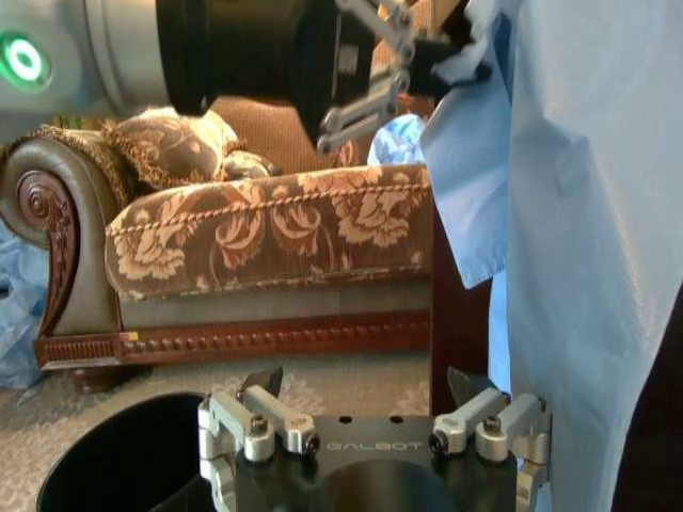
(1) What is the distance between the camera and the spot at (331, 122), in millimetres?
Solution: 209 millimetres
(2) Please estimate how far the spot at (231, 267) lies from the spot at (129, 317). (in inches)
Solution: 15.0 inches
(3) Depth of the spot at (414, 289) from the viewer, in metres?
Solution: 1.026 metres
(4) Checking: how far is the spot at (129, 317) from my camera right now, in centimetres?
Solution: 104.2 centimetres
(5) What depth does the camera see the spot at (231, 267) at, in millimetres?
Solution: 930 millimetres
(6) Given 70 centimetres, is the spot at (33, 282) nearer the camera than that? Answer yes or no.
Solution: no
